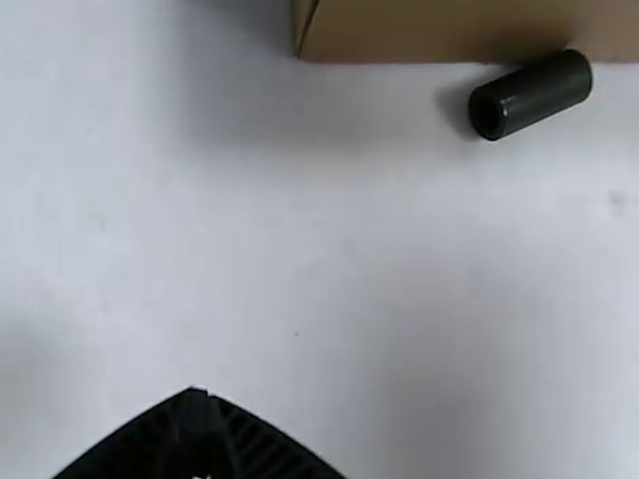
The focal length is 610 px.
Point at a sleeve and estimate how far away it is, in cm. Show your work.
Location: (528, 95)
Edges: (518, 67), (542, 120)
Size in pixels = sqrt((542 - 518)^2 + (120 - 67)^2) = 58 px
Real size: about 1.8 cm
Distance from the camera = focal length * real size / size in pixels = 610 * 1.8 / 58 = 18.9 cm
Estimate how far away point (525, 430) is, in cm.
19.1
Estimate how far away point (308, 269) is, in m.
0.194
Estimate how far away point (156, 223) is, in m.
0.192
